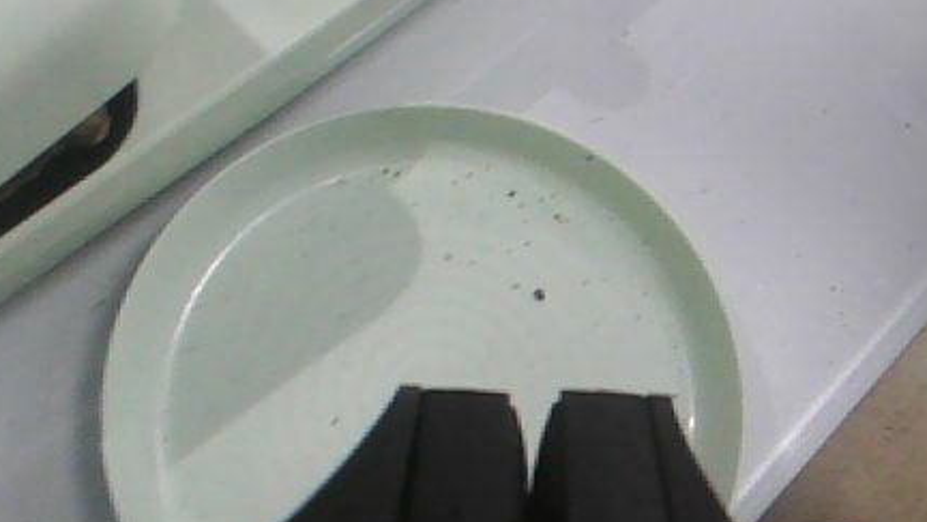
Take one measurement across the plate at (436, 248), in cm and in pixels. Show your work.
Actual size ~ 18.2 cm
Edge pixels: (103, 385), (707, 277)
Size in the image = sqrt((707 - 103)**2 + (385 - 277)**2) = 614 px
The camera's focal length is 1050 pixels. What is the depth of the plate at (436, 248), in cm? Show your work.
Distance = focal length * actual size / size in the image = 1050 * 18.2 / 614 = 31.1 cm
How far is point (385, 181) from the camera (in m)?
0.346
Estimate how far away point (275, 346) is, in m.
0.321
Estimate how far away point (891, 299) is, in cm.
35.8
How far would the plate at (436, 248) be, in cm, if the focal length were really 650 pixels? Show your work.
Distance = focal length * actual size / size in the image = 650 * 18.2 / 614 = 19.3 cm
